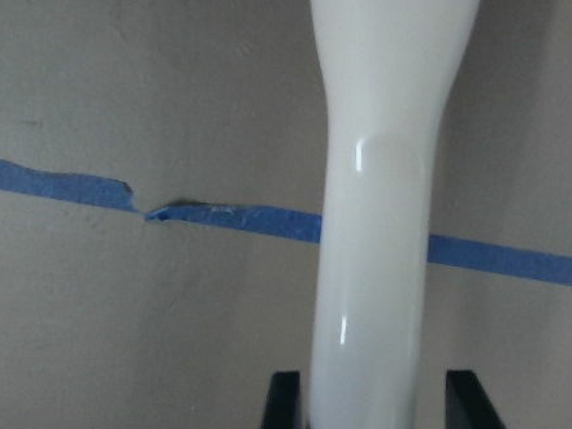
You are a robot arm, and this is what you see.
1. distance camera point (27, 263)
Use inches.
8.0 in
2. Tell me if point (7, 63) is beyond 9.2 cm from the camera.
yes
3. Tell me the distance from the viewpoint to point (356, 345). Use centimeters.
12.7 cm
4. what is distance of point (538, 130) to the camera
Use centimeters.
17.5 cm
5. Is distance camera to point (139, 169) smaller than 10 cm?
no
